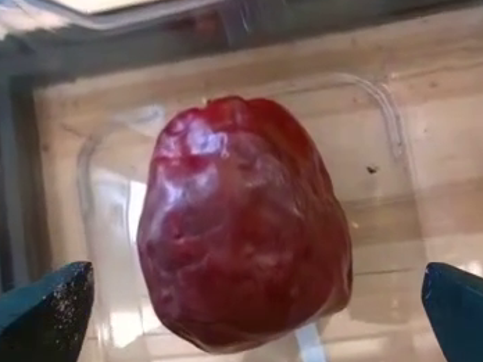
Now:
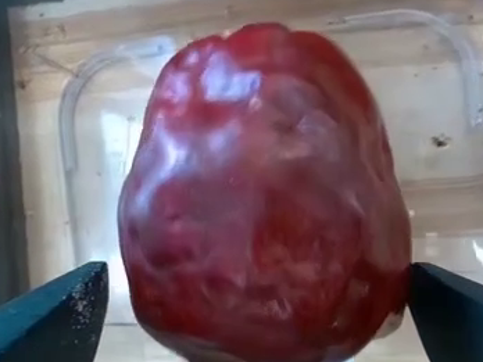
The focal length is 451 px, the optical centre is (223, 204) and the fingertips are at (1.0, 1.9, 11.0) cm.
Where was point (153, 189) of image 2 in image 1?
[162, 218]
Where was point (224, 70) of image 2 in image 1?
[202, 132]
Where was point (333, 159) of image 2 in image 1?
[279, 184]
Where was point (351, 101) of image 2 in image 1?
[292, 145]
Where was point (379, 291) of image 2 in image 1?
[323, 272]
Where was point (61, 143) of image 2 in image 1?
[79, 191]
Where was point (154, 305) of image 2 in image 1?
[169, 301]
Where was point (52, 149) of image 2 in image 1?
[72, 196]
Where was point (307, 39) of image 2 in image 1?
[259, 105]
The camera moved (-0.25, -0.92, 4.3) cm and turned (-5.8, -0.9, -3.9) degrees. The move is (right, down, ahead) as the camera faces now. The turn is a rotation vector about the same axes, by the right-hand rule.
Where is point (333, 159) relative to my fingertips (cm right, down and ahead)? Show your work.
Same point in image 1: (279, 184)
Lens distortion: small
Corrected for the turn = (279, 184) rotated by (5.8, 0.9, 3.9) degrees = (290, 142)
Disparity in x = 290 - 333 = -43 px
Pixels from centre = 290 - 223 = 67 px
Depth = (focal length · move right - pixels from centre · move ahead) / disparity = (451 · (-0.25) - 67 · 4.3) / (-43) = (-112.75 - 288.1) / (-43) = -400.85 / (-43) = 9.3 cm
Right of the camera = (x - centre x) · depth / focal length = (333 - 223) · 9.3 / 451 = 2.3 cm
Down from the camera = (y - centre y) · depth / focal length = (159 - 204) · 9.3 / 451 = -0.9 cm
Offset = (right, down, depth) - fingertips = (2.3, -0.9, 9.3) - (1.0, 1.9, 11.0) = (1.3, -2.8, -1.7) cm
Between the fingers? no
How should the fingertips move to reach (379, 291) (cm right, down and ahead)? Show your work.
Same point in image 1: (323, 272)
Lens distortion: small
Corrected for the turn = (323, 272) rotated by (5.8, 0.9, 3.9) degrees = (326, 233)
Disparity in y = 233 - 291 = -58 px
Pixels from centre = 233 - 204 = 29 px
Depth = (focal length · move down - pixels from centre · move ahead) / disparity = (451 · (-0.92) - 29 · 4.3) / (-58) = (-414.92 - 124.7) / (-58) = -539.62 / (-58) = 9.3 cm
Right of the camera = (x - centre x) · depth / focal length = (379 - 223) · 9.3 / 451 = 3.2 cm
Down from the camera = (y - centre y) · depth / focal length = (291 - 204) · 9.3 / 451 = 1.8 cm
Offset = (right, down, depth) - fingertips = (3.2, 1.8, 9.3) - (1.0, 1.9, 11.0) = (2.2, -0.1, -1.7) cm
Between the fingers? maybe
